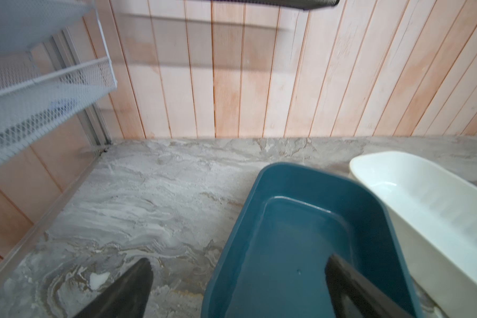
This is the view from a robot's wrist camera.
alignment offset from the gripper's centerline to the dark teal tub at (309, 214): right 11.7 centimetres; down 10.6 centimetres
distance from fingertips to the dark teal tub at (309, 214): 22.2 centimetres
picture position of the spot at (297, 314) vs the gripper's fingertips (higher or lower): lower
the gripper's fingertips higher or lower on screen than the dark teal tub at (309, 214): lower
